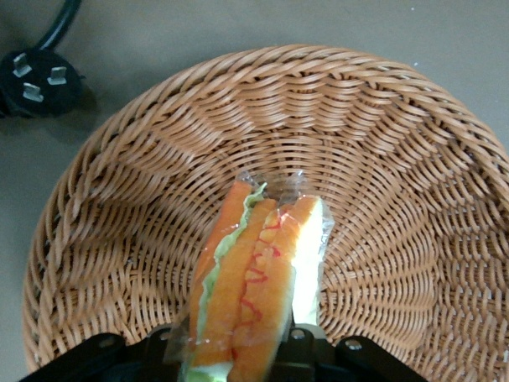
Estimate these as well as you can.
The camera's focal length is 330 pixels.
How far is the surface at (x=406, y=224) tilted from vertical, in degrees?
83 deg
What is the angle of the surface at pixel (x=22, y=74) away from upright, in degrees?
75 deg
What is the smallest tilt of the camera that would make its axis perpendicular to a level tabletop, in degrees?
7 deg
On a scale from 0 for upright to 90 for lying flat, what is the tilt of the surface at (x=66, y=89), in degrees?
54 deg
